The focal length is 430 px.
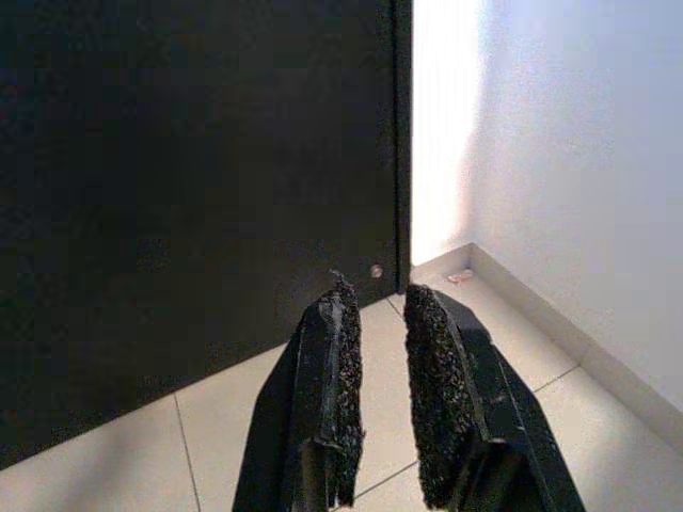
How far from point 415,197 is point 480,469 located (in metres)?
0.981

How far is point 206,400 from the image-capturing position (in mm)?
1016

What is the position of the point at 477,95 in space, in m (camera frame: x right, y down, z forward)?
(0.289, -0.333, 0.923)

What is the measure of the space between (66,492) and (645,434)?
3.903ft

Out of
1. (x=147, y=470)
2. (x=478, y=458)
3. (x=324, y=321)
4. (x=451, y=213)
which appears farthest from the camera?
(x=451, y=213)

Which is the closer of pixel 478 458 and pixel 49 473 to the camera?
pixel 478 458

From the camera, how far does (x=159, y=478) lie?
0.888 m

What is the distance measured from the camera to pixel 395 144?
35.27 inches

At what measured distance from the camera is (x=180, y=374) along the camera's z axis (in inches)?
39.75

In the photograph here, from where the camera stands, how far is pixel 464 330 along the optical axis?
85 mm

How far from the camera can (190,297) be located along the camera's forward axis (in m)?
0.886

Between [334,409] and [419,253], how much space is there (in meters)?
1.103

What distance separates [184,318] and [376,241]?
0.468 meters

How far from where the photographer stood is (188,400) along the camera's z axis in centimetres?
102.1

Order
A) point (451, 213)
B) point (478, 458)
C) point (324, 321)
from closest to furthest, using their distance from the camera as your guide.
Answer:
1. point (478, 458)
2. point (324, 321)
3. point (451, 213)

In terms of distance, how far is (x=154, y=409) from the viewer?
101.0 centimetres

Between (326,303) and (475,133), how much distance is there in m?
0.978

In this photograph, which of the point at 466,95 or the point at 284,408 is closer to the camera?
the point at 284,408

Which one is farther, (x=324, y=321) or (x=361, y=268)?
(x=361, y=268)

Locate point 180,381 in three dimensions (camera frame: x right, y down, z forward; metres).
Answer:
(-0.386, 0.312, 1.022)

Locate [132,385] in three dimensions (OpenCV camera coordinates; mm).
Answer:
(-470, 302, 958)

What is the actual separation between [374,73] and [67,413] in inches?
37.17

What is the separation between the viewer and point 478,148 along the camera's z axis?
1.013 m
